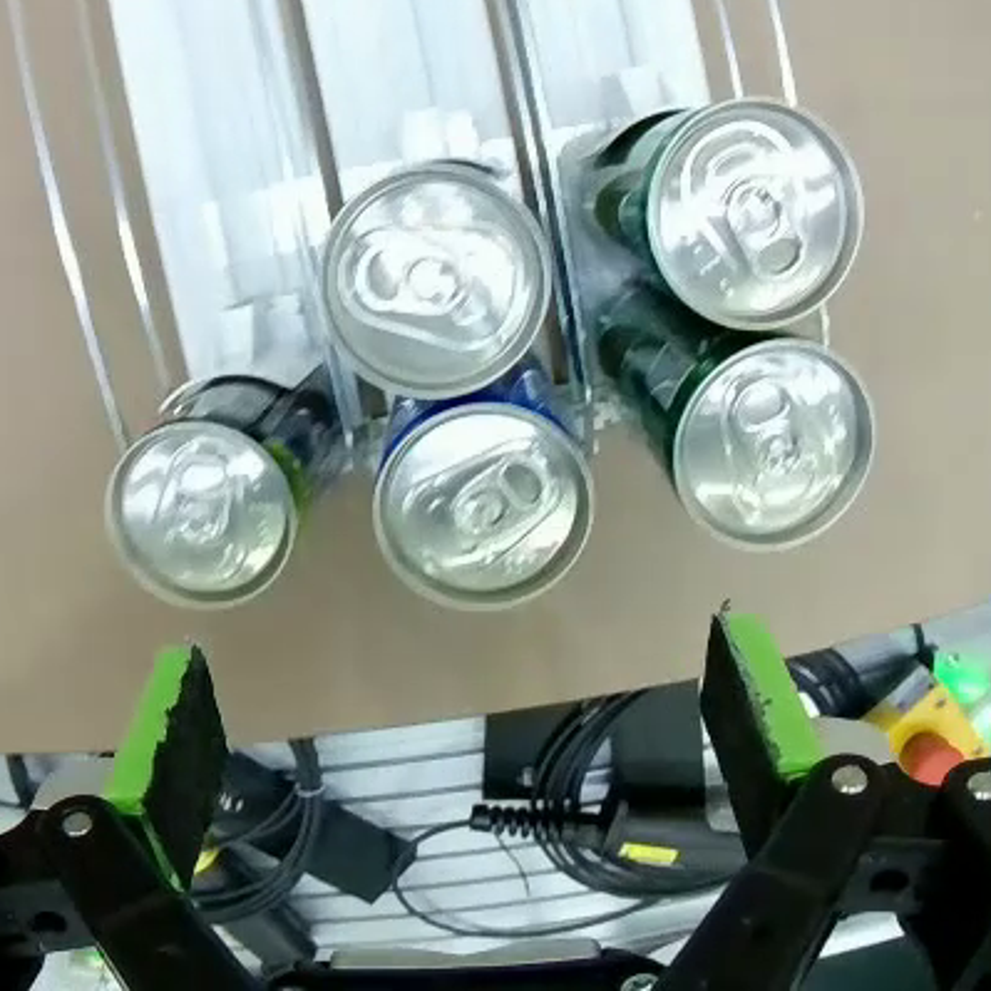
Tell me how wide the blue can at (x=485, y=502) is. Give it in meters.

Looks like 0.052 m.

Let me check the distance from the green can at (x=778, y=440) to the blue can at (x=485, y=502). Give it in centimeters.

They're about 7.3 cm apart.

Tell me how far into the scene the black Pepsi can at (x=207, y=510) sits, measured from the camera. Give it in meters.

About 0.232 m.

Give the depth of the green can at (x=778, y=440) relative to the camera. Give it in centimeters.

It's about 20.3 cm away.

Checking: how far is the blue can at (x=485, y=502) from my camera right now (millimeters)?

211 mm from the camera.

